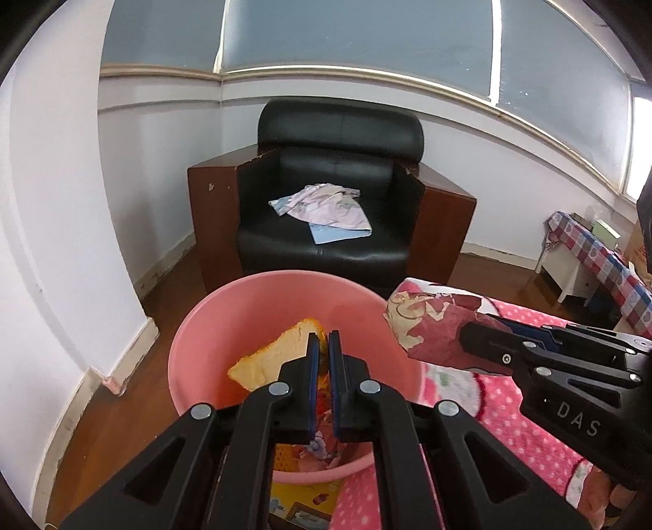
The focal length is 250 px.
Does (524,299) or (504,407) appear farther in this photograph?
(524,299)

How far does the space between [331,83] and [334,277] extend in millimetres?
1247

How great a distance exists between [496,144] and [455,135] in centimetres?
28.7

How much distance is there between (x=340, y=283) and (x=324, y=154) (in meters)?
0.978

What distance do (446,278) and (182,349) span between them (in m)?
0.817

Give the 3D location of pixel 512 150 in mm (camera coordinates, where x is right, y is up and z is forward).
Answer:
(1155, 775, 1066)

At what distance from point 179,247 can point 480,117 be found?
1.809 meters

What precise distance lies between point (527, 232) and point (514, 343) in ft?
6.193

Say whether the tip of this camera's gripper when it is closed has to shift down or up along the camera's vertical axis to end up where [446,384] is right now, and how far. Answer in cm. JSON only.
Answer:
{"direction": "down", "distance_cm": 7.3}

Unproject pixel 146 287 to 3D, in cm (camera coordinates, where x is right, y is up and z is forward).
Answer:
(-81.7, -4.7, 94.4)

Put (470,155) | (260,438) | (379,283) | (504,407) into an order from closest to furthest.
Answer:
1. (260,438)
2. (504,407)
3. (379,283)
4. (470,155)

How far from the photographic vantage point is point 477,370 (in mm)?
128

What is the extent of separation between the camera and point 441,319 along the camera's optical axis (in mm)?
141

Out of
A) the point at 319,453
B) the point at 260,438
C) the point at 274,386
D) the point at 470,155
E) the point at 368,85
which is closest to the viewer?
the point at 260,438

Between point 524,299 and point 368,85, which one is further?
point 524,299

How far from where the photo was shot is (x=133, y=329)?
0.653 m

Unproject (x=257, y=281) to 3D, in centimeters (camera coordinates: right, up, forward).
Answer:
(-7.5, -0.5, 27.8)

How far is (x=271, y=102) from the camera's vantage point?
1034 millimetres

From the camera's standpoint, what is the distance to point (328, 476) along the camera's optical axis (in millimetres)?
121

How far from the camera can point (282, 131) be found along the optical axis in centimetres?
104.7

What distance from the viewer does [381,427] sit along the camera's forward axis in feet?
0.199

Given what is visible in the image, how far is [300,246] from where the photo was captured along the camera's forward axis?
0.730m

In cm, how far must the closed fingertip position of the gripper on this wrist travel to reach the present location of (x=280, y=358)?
2.8

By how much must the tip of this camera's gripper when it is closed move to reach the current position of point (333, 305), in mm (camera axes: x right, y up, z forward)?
(11, 1, 158)

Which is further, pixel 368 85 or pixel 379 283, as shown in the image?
pixel 368 85

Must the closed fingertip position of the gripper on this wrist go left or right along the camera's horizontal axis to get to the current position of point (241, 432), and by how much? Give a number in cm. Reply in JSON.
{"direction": "left", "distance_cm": 2.3}

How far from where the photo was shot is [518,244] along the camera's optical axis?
1.416 metres
